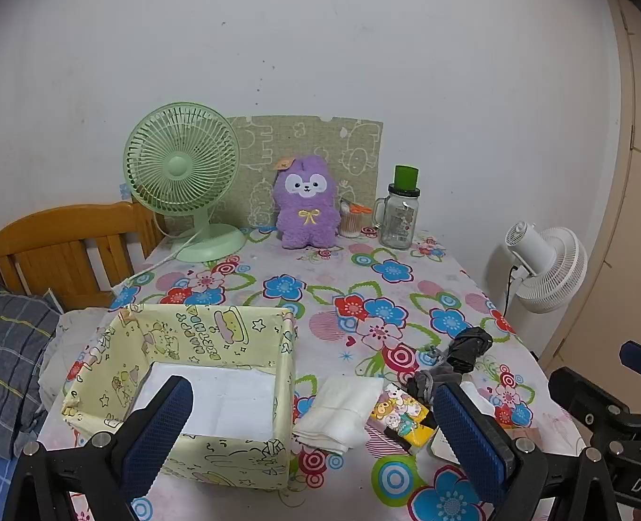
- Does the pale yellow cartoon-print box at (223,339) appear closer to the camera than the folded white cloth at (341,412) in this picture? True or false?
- false
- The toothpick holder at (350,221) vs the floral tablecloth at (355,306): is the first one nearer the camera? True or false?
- false
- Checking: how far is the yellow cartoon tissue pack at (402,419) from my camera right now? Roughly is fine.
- roughly 251 mm
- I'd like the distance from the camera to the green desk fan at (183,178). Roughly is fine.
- roughly 447 mm
